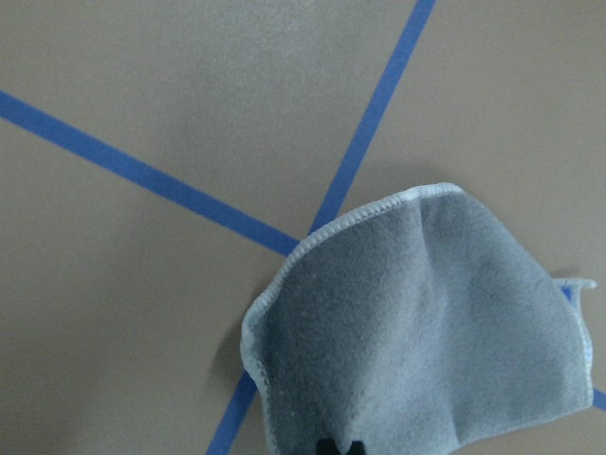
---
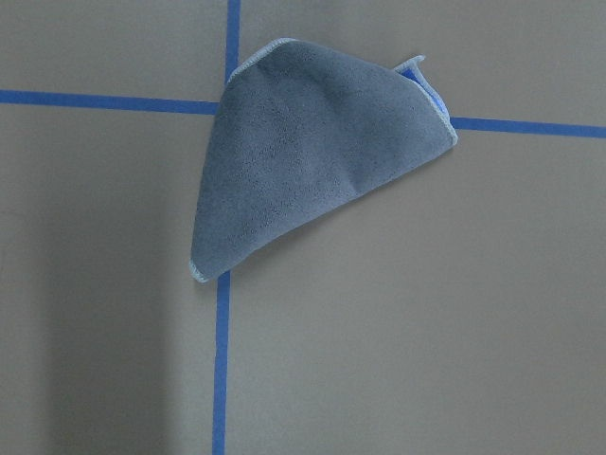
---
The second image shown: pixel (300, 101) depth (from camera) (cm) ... 34.3
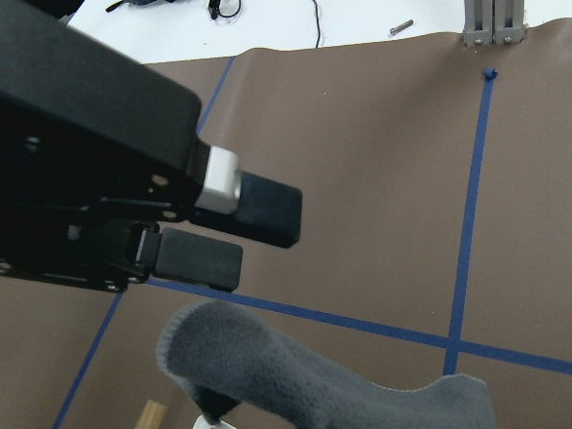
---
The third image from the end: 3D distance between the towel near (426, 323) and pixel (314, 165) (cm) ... 9.5
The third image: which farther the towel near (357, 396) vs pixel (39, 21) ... towel near (357, 396)
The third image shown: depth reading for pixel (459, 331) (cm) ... 40.6
